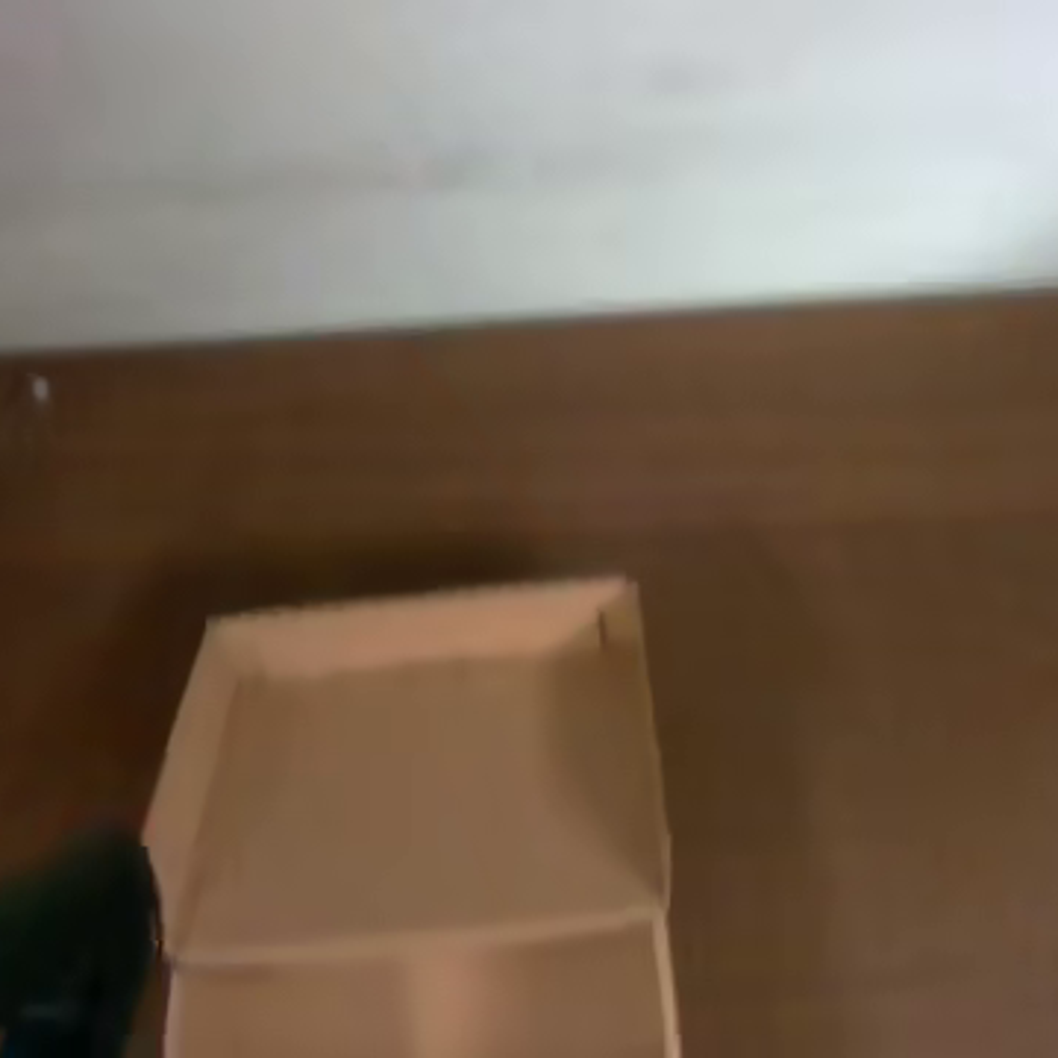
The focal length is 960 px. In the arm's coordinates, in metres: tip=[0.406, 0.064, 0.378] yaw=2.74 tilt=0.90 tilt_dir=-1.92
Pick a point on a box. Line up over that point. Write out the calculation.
Box: pixel (407, 827)
Spot straight below the gripper: (687, 956)
Offset right in the image ≈ -0.118 m
Offset up in the image ≈ 0.049 m
Image right, in the arm's axes = (cos(yaw), sin(yaw)) = (cos(2.74), sin(2.74)) = (-0.920, 0.391)
Image up, in the arm's axes = (-sin(yaw), cos(yaw)) = (-0.391, -0.920)
Move = offset right × image right + offset up × image up = -0.118 × (-0.920, 0.391) + 0.049 × (-0.391, -0.920) = (0.089, -0.091) m
Goal = tip + move = (0.406, 0.064) + (0.089, -0.091) = (0.495, -0.027) m
Length of the move = √(0.089² + (-0.091)²) = 0.127 m
Lined up to begin with (within 0.02 m)? 0.127 ≥ 0.02, so no
